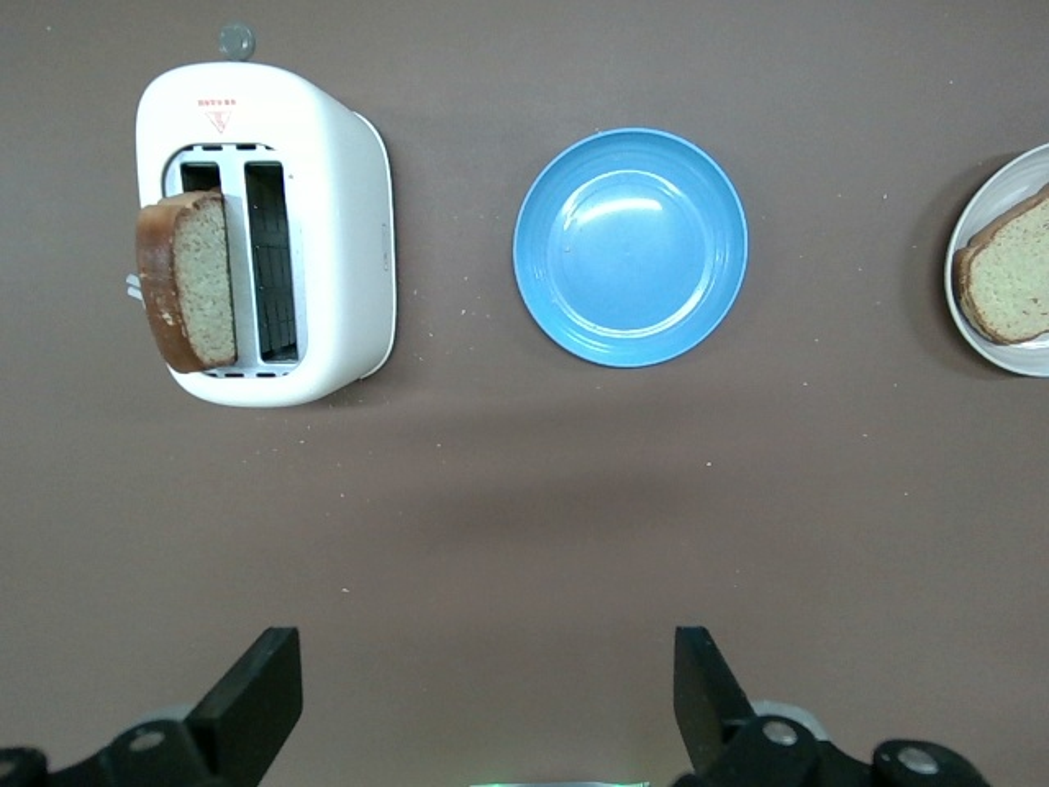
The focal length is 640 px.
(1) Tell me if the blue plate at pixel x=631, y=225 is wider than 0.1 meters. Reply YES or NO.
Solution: YES.
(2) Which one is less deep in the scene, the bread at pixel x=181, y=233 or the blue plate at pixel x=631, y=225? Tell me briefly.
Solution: Closer: the bread
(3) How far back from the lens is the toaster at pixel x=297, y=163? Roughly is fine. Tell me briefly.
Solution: The depth is 0.40 meters.
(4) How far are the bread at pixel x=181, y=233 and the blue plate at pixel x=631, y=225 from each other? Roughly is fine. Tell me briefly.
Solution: I'd say 0.35 meters.
